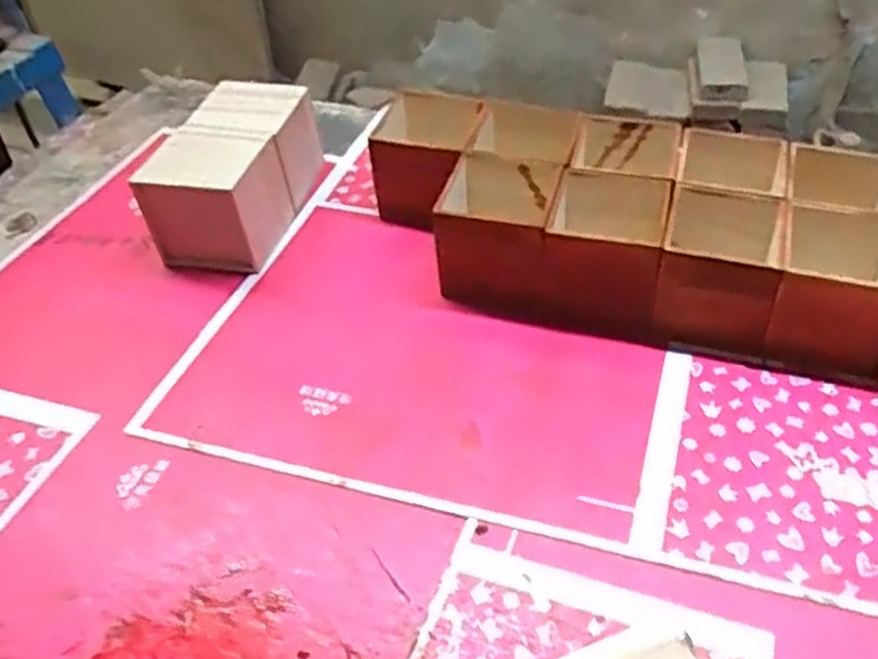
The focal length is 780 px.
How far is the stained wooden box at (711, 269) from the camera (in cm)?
90.5
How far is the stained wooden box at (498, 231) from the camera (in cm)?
92.9
